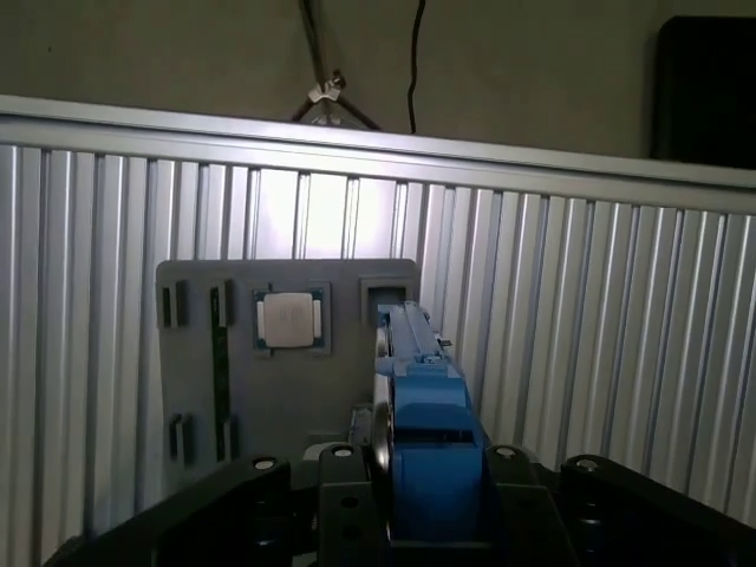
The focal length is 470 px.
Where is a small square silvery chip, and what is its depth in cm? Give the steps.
Pixel: (285, 325)
Edges: (258, 320), (313, 320)
Span in the image = 313 - 258 = 55 px
Physical span: about 4.3 cm
Distance = focal length * physical span / span in the image = 470 * 4.3 / 55 = 36.7 cm
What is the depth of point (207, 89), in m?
1.118
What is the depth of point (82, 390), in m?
0.376
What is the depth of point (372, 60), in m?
1.132
